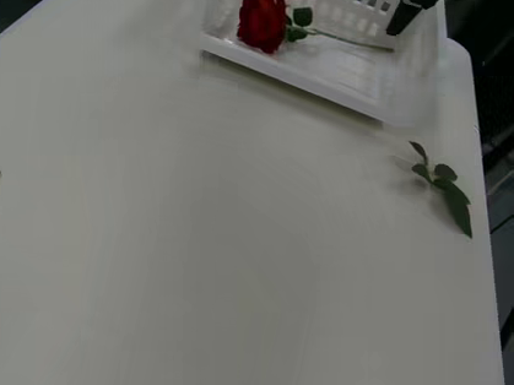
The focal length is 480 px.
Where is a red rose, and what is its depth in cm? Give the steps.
Location: (261, 20)
Opposite edges: (239, 22), (285, 22)
Apparent size = 285 - 239 = 46 px
Real size ≈ 7.1 cm
Distance from the camera = focal length · real size / apparent size = 480 · 7.1 / 46 = 74.1 cm
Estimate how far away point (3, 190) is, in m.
0.503
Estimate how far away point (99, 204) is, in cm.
52.4
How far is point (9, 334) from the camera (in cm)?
41.8
